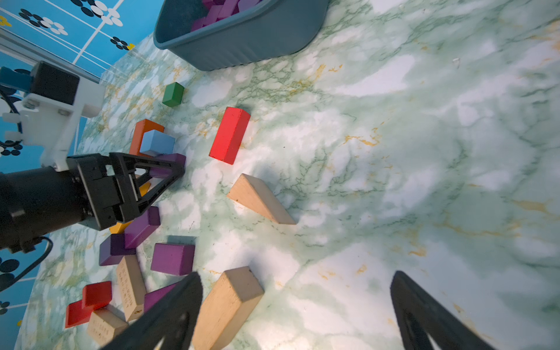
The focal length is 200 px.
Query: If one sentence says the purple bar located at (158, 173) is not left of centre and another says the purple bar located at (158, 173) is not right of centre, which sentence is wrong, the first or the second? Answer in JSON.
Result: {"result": "the first"}
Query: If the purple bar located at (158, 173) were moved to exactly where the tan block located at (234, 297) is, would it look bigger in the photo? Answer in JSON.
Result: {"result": "yes"}
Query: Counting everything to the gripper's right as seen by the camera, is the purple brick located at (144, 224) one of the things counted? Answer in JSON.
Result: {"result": "no"}
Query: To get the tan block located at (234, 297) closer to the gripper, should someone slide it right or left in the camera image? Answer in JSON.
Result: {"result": "right"}
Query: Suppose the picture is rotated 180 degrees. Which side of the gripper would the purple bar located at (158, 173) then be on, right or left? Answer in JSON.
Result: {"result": "right"}
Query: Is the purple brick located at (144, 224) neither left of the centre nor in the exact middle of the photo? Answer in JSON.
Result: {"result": "no"}
